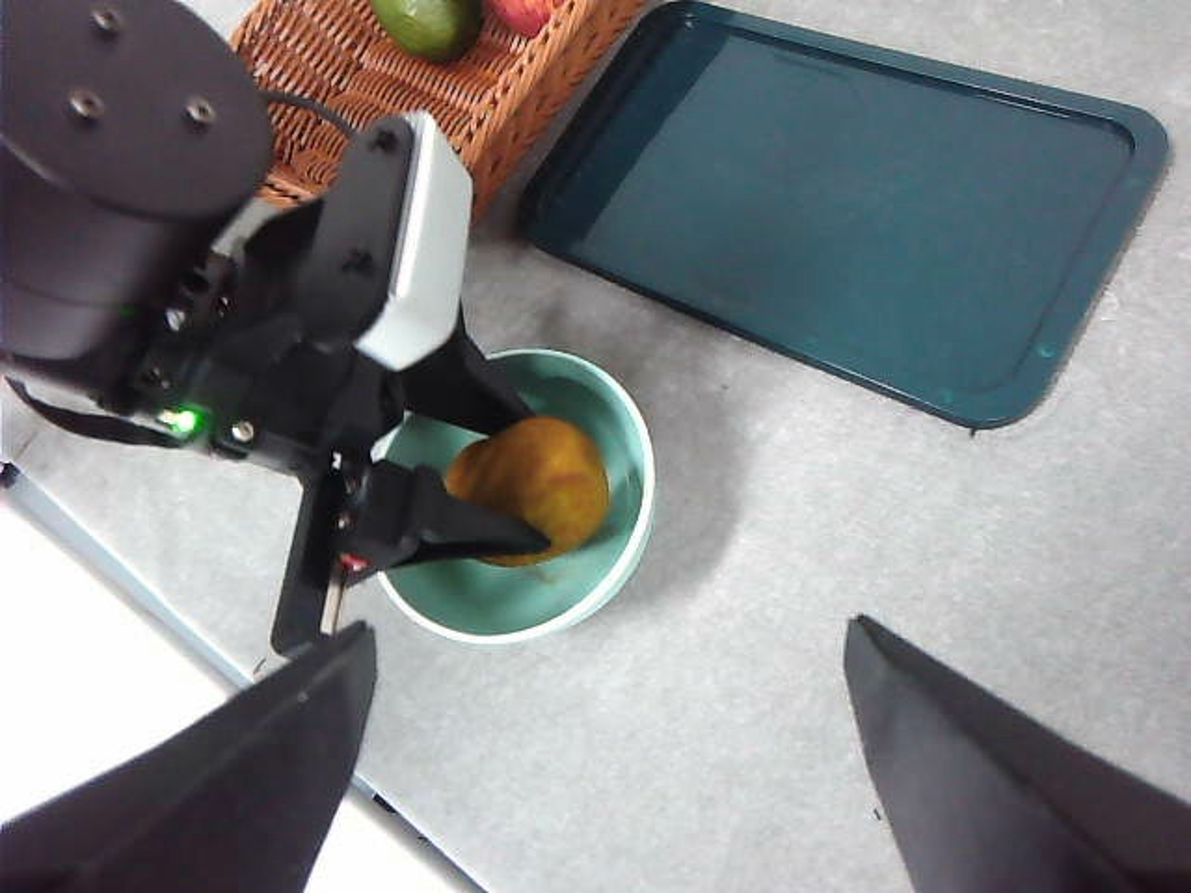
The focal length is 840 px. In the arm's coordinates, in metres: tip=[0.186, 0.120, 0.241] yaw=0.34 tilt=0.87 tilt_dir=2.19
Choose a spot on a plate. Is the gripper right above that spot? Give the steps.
Plate: pixel (849, 196)
Spot straight below the gripper: (794, 773)
Error right in the image ≈ 0.050 m
Error up in the image ≈ 0.250 m
Image right, in the arm's axes = (cos(yaw), sin(yaw)) = (cos(0.34), sin(0.34)) = (0.943, 0.333)
Image up, in the arm's axes = (-sin(yaw), cos(yaw)) = (-0.333, 0.943)
Move = error right × image right + error up × image up = 0.050 × (0.943, 0.333) + 0.250 × (-0.333, 0.943) = (-0.036, 0.252) m
Target = tip + move = (0.186, 0.120) + (-0.036, 0.252) = (0.150, 0.372) m
Distance to move = √((-0.036)² + 0.252²) = 0.255 m
Lined up (within 0.02 m)? 0.255 ≥ 0.02, so no
